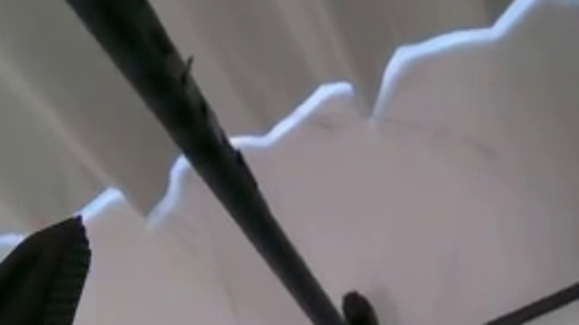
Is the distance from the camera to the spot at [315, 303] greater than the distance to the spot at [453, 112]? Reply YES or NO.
NO
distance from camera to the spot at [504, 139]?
approximately 41.5 inches
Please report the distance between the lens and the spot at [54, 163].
approximately 46.7 inches
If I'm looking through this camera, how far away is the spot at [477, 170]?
approximately 40.9 inches
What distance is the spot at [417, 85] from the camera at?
approximately 46.6 inches
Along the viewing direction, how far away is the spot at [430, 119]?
approximately 44.5 inches
